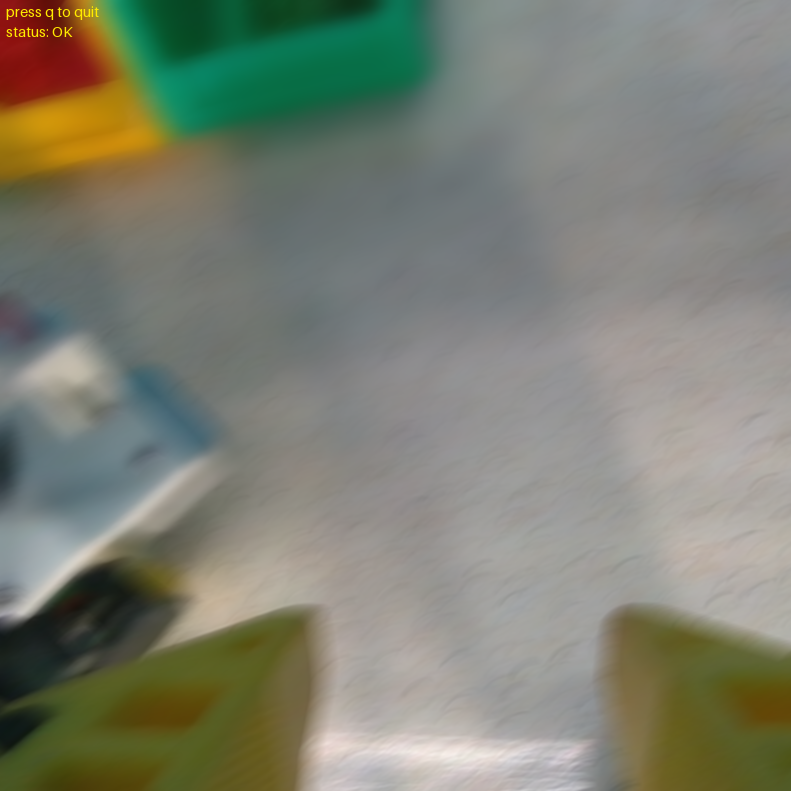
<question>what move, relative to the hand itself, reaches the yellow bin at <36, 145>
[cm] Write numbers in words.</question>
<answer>nineteen centimetres to the left, five centimetres up and twenty-five centimetres forward</answer>
